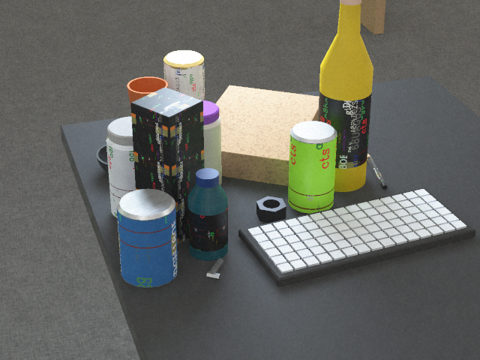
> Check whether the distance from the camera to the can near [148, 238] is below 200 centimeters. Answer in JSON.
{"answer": true}
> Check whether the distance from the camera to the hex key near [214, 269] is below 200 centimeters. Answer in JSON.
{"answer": true}
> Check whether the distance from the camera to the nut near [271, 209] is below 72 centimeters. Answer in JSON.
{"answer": false}
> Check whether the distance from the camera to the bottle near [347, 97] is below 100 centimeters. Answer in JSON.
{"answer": false}
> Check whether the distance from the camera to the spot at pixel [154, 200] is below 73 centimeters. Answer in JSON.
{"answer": false}
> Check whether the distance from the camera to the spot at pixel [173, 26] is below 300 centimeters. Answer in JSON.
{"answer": false}
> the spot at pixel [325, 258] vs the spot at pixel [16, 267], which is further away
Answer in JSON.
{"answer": "spot at pixel [16, 267]"}
